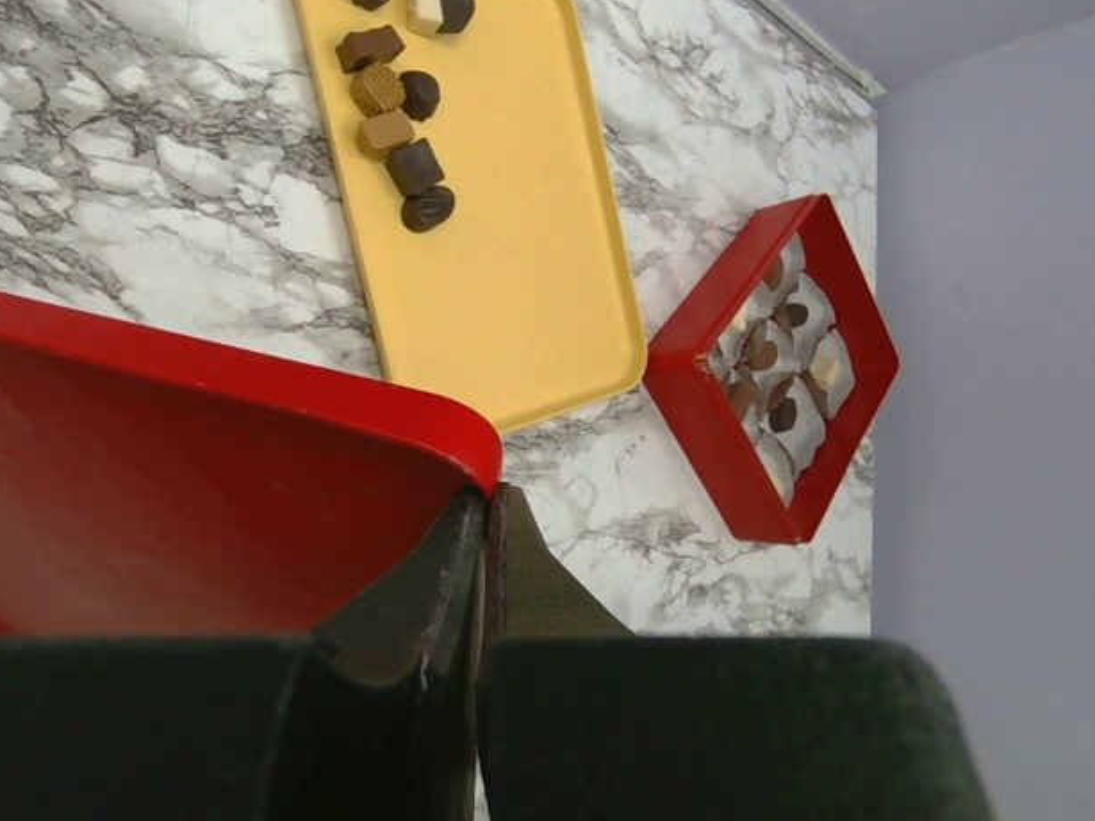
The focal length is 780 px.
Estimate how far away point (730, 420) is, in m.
0.568
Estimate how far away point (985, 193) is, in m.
0.824
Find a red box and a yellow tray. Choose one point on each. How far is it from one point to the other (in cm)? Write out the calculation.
Red box: pixel (685, 388), depth: about 57.5 cm
Yellow tray: pixel (502, 293), depth: about 51.3 cm
Difference across the image: about 14.8 cm
Depth difference = 57.5 - 51.3 = 6.2 cm
Straight-line distance = sqrt(difference across the image^2 + depth difference^2) = sqrt(14.8^2 + 6.2^2) = 16.0 cm
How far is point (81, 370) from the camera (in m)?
0.154
